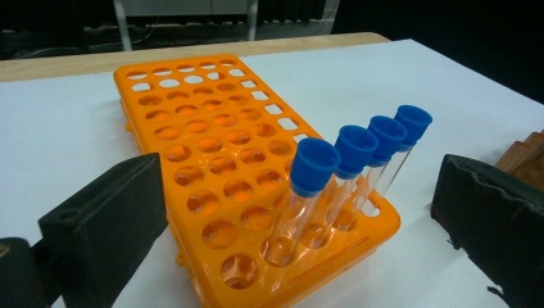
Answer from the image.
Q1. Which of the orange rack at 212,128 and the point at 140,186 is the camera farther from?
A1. the orange rack at 212,128

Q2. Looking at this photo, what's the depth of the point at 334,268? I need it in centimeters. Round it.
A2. around 15 centimeters

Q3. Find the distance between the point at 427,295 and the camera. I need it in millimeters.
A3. around 188 millimeters

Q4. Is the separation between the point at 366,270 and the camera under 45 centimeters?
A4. yes

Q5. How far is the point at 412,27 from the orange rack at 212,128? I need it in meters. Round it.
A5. around 1.19 meters

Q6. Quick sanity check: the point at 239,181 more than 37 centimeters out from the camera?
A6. no

